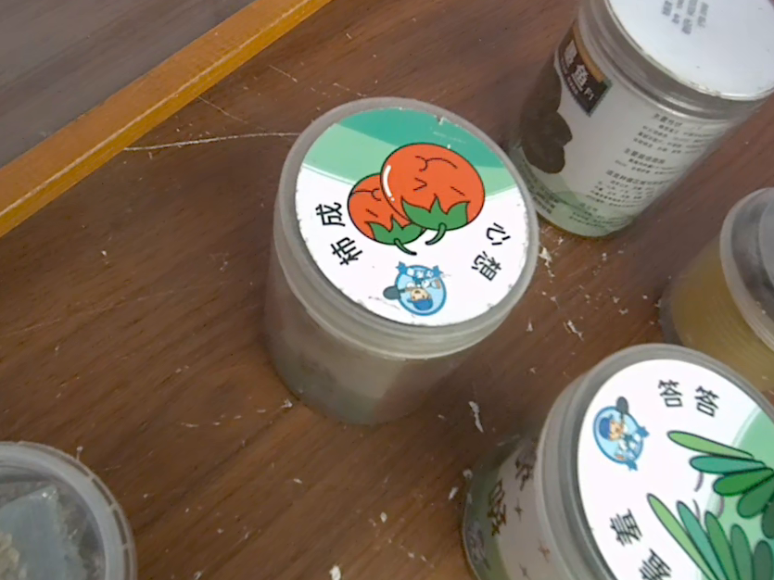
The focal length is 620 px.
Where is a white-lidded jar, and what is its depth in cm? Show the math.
Pixel: (669, 62)
Edges: (574, 19), (702, 155)
Size in pixels = √((702 − 574)² + (155 − 19)²) = 187 px
Actual size ≈ 7.5 cm
Distance from the camera = focal length × actual size / size in pixels = 620 × 7.5 / 187 = 24.9 cm
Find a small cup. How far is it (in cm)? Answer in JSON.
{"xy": [614, 556], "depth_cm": 16.5}
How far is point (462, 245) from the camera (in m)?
0.193
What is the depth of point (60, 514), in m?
0.160
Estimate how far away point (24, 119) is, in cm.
26.9
